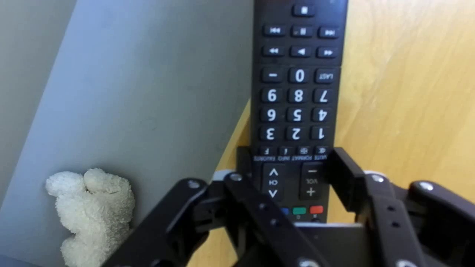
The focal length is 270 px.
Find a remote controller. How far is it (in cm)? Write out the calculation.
Location: (299, 26)
Endpoints: (251, 107), (336, 111)
Size in the image = sqrt((336 - 251)**2 + (111 - 107)**2) = 85 px
Physical size ~ 4.8 cm
Distance from the camera = focal length * physical size / size in the image = 270 * 4.8 / 85 = 15.2 cm
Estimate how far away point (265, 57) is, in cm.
14.2
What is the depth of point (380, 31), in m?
0.17
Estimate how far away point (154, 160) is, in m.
0.41
